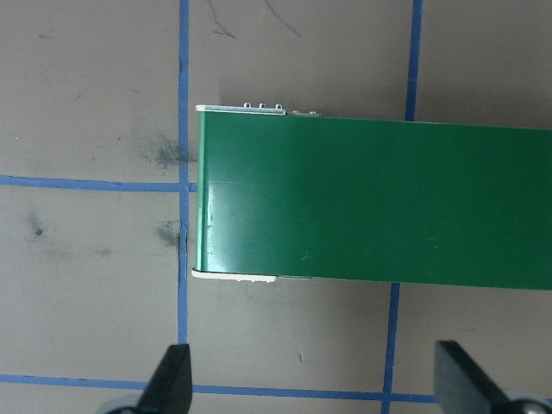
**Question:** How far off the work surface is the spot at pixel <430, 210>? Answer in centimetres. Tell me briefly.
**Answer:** It's 7.0cm up.

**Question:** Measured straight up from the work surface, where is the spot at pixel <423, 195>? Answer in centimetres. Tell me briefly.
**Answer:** It's 7.0cm up.

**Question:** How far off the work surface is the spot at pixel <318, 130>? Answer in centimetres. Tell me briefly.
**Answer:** It's 7.0cm up.

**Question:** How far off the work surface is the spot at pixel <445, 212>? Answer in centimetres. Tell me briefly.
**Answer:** It's 7.0cm up.

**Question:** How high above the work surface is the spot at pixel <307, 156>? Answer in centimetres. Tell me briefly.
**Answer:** Its height is 7.0cm.

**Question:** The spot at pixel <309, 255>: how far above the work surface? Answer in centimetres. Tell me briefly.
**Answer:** Its height is 7.2cm.

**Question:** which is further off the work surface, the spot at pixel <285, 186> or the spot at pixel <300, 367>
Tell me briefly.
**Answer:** The spot at pixel <285, 186> is higher.

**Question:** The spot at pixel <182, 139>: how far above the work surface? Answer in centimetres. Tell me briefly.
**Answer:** Its height is 0.0cm.

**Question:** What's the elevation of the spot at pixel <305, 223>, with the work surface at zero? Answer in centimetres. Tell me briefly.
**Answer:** Its height is 7.1cm.

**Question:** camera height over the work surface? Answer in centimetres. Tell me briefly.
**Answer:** It's 43.7cm up.

